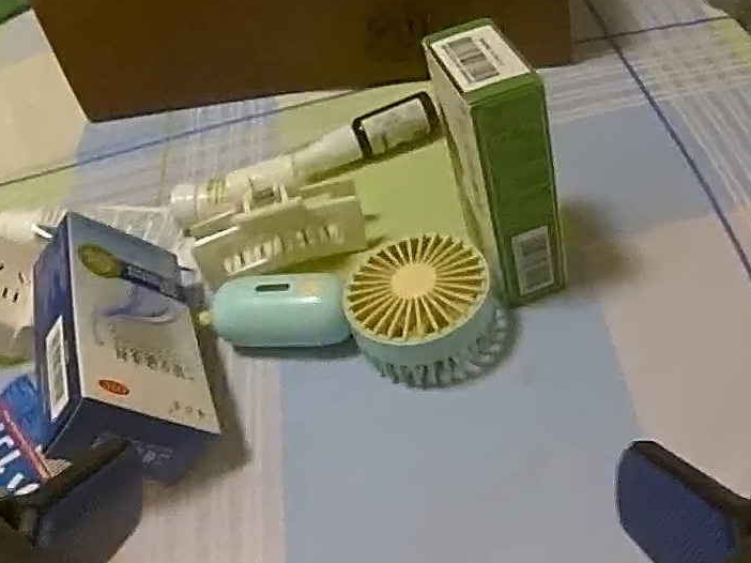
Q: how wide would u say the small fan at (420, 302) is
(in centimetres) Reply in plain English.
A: 6.0 cm or so.
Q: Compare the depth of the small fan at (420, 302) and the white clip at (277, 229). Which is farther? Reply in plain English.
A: The white clip is farther.
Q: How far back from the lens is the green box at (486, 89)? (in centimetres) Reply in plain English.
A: 28.8 cm or so.
